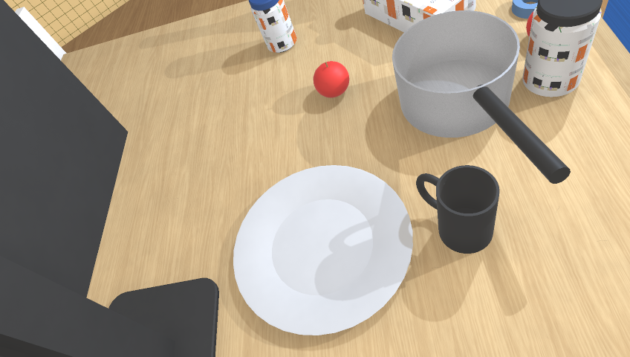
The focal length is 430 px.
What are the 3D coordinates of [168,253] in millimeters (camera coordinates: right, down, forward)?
(-223, 115, 649)

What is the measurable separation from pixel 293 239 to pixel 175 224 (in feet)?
0.672

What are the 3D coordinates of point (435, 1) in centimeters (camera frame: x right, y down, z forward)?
(20.1, -29.5, 71.1)

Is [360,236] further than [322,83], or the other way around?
[322,83]

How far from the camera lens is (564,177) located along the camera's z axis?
435 mm

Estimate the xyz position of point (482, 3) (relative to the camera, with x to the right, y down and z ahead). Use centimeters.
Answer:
(30.6, -31.9, 77.9)

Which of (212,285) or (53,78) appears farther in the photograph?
(212,285)

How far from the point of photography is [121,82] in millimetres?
946

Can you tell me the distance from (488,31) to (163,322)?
2.046 feet

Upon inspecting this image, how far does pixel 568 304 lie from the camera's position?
468 mm

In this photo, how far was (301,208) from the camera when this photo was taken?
627 millimetres

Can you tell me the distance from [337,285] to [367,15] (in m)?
0.554

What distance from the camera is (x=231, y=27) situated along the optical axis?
0.954 meters

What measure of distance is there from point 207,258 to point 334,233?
193 millimetres

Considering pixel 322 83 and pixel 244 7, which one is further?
pixel 244 7

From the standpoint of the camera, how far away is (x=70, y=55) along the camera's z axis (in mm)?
1074

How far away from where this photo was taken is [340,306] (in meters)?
0.523

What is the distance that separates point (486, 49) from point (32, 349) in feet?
2.245

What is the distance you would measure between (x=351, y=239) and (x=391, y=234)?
5.4 cm

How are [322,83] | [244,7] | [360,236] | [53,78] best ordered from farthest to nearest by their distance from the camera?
[244,7] → [322,83] → [360,236] → [53,78]

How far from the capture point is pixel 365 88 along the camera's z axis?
2.414ft

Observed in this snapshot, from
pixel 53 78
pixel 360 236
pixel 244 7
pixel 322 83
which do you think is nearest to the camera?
pixel 53 78

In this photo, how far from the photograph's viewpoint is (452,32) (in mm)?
670
